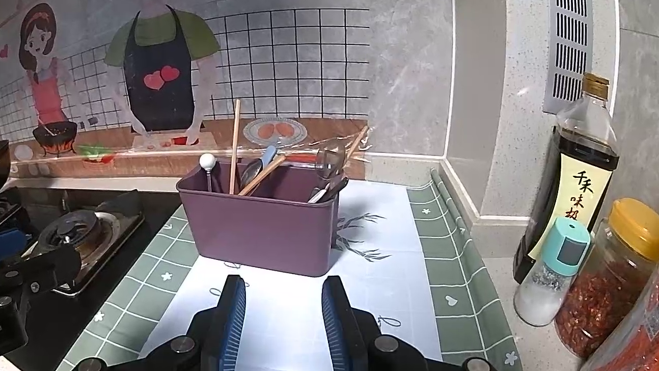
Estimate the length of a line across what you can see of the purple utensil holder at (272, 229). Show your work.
Actual size ≈ 18.5 cm
Edges: (181, 199), (336, 225)
Apparent size = √((336 − 181)² + (225 − 199)²) = 157 px
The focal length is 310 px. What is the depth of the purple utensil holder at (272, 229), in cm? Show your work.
Depth = focal length × actual size / apparent size = 310 × 18.5 / 157 = 36.5 cm
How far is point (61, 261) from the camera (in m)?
0.133
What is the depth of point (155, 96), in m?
0.570
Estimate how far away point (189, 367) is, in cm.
7.2
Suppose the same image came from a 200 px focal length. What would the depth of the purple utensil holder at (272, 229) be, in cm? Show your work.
Depth = focal length × actual size / apparent size = 200 × 18.5 / 157 = 23.6 cm
